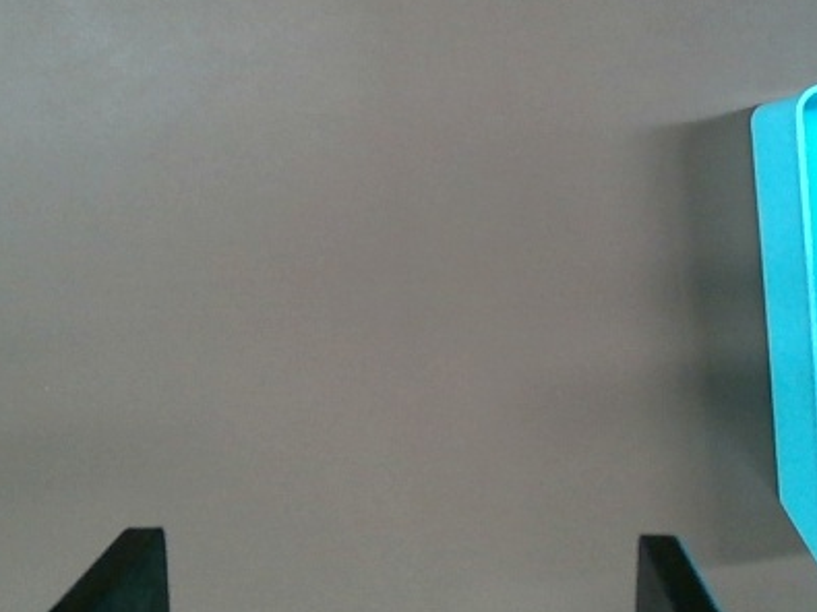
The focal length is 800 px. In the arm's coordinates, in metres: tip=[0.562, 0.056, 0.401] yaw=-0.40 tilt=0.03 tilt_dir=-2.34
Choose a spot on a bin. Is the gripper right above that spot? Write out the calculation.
Bin: at (791, 381)
Going straight down, the gripper lands at: (446, 260)
Offset right in the picture: about 0.229 m
Offset up in the picture: about -0.078 m
Picture right, in the arm's axes = (cos(yaw), sin(yaw)) = (cos(-0.40), sin(-0.40)) = (0.921, -0.389)
Picture up, in the arm's axes = (-sin(yaw), cos(yaw)) = (0.389, 0.921)
Move = offset right * picture right + offset up * picture up = 0.229 * (0.921, -0.389) + (-0.078) * (0.389, 0.921) = (0.181, -0.161) m
Goal = tip + move = (0.562, 0.056) + (0.181, -0.161) = (0.743, -0.105) m
Length of the move = sqrt(0.181^2 + (-0.161)^2) = 0.242 m
Lined up (within 0.02 m)? 0.242 >= 0.02, so no
